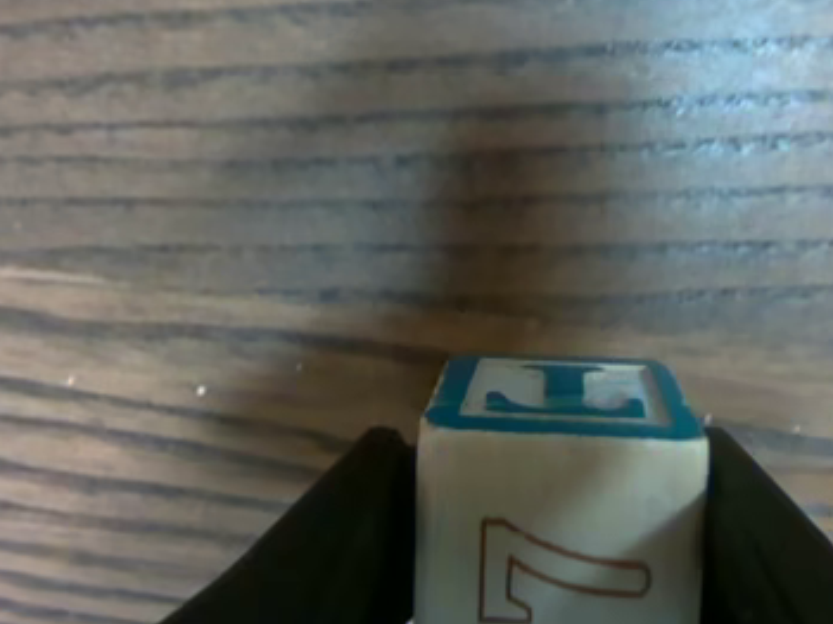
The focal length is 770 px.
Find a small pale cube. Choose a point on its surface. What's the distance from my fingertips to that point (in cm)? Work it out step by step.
Where the fingertips would meet: at (519, 473), depth ≈ 9.5 cm
Small pale cube: at (563, 449), depth ≈ 7.6 cm
Forward = object depth - fingertip depth = 7.6 - 9.5 = -1.9 cm
Right of the fingertips ≈ 0.5 cm
Down from the fingertips ≈ -0.9 cm
Total distance = √(forward² + right² + down²) = √((-1.9)² + 0.5² + (-0.9)²) = 2.2 cm
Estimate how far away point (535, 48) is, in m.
0.10
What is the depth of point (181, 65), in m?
0.11
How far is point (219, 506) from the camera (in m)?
0.11
